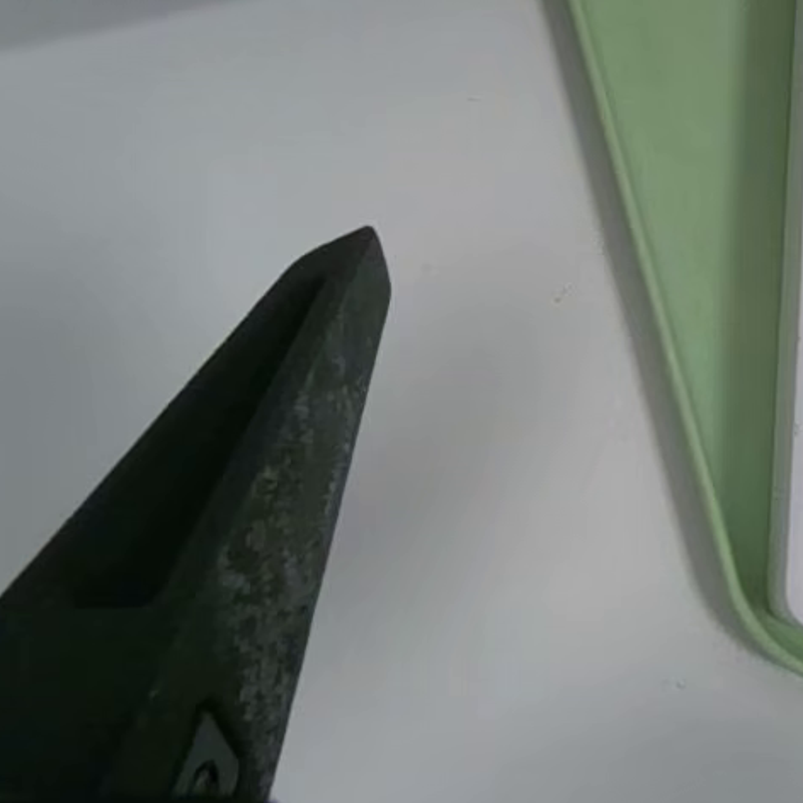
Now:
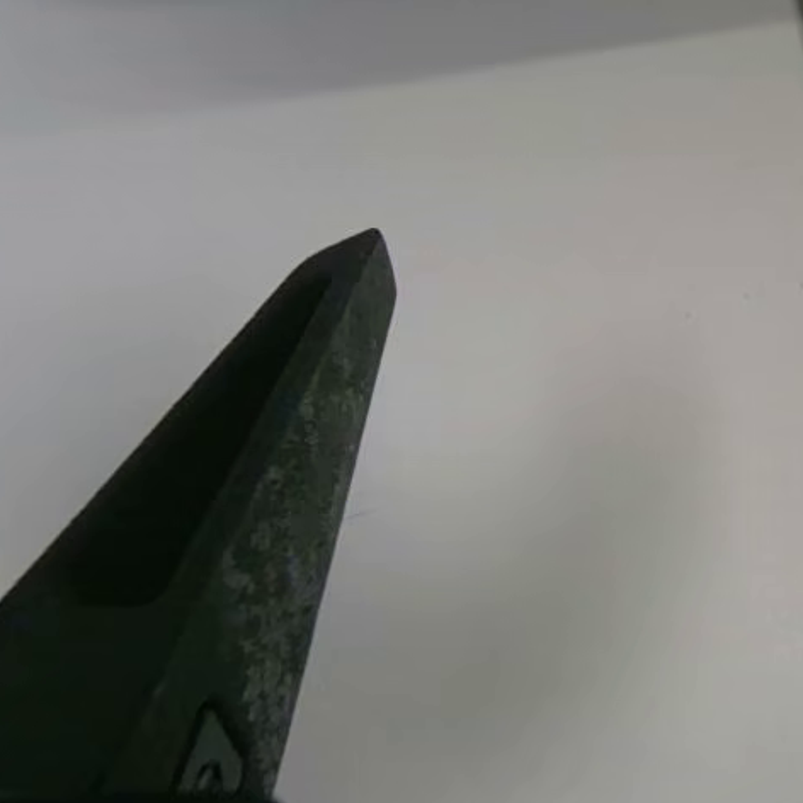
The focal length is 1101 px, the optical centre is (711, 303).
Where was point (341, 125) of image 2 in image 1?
[35, 83]
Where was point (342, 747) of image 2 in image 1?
hidden
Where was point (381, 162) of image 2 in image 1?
[86, 124]
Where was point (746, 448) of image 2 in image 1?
[494, 396]
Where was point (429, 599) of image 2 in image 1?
hidden
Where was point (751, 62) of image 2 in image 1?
out of view
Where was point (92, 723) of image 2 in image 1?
on the gripper
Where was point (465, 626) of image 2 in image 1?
hidden
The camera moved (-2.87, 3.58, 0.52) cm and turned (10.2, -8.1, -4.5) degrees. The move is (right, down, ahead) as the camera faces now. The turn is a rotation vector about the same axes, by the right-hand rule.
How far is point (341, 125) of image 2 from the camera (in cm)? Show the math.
In image 1: (35, 83)
Lens distortion: too large to triangulate
Estimated depth ≈ 32.2 cm
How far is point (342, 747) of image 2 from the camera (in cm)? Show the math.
In image 1: hidden, so can't triangulate
Estimated depth ≈ 25.4 cm
